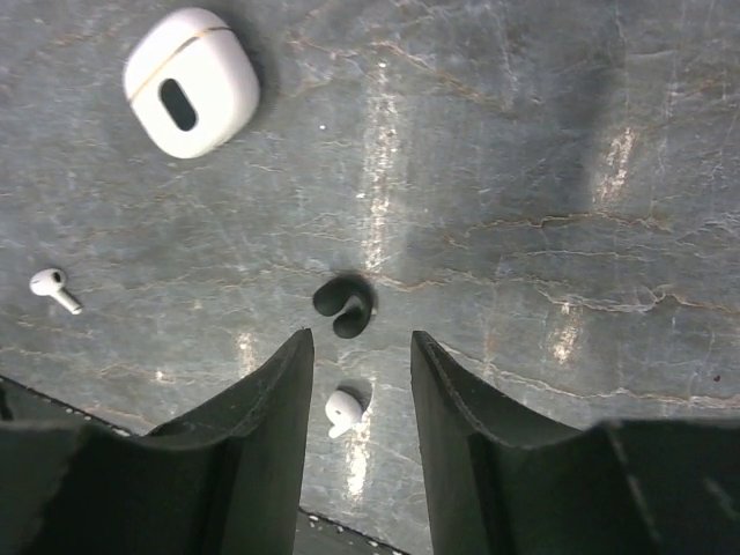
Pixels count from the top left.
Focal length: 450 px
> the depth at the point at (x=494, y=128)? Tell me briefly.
Approximately 6.0 inches.
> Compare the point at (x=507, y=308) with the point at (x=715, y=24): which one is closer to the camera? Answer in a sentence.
The point at (x=715, y=24) is the nearer one.
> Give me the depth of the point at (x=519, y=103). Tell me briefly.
Maybe 5.7 inches.
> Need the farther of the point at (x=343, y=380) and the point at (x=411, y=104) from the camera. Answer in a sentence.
The more distant is the point at (x=343, y=380).
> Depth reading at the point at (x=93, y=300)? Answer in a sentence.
It's about 10.7 inches away.
